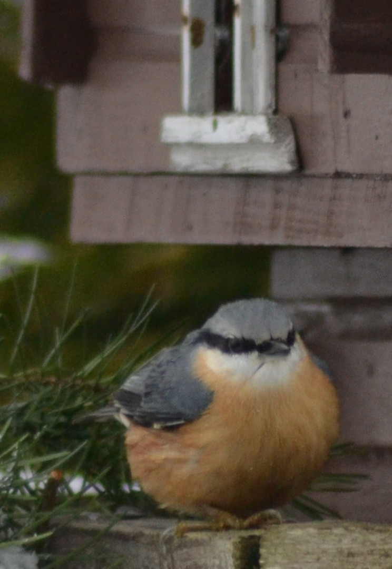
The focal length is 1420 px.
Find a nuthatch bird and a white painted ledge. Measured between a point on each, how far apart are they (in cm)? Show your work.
Nuthatch bird: at (229, 417), depth ≈ 44.5 cm
White painted ledge: at (230, 143), depth ≈ 44.0 cm
Offset in the image plane ≈ 8.5 cm
Depth offset = 44.5 - 44.0 = 0.5 cm
Straight-line distance = √(offset in the image plane² + depth offset²) = √(8.5² + 0.5²) = 8.5 cm
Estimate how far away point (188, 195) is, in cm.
46.1
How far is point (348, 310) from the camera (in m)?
0.503
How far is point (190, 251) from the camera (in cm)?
56.1
